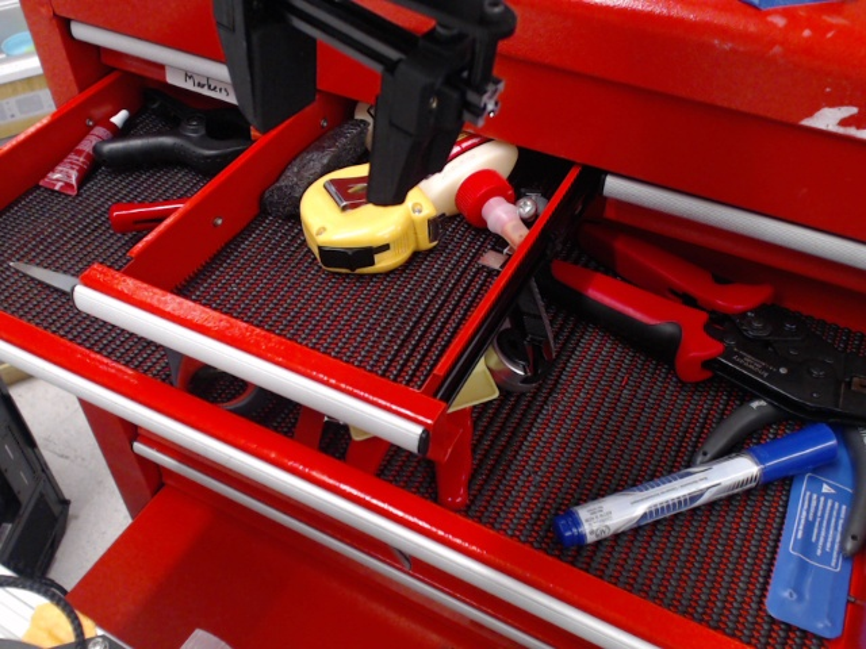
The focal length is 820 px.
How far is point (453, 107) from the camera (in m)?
0.209
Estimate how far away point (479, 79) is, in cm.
20.1
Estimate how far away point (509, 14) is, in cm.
19.2
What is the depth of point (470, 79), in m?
0.202
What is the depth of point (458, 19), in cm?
18.9
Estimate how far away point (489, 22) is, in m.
0.189
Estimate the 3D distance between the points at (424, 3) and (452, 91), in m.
0.023
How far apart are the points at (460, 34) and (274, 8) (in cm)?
6.0
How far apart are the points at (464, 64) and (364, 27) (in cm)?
2.9
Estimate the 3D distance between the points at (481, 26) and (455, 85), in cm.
2.0
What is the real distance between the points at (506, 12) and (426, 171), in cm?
6.3
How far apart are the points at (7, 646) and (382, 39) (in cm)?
21.4
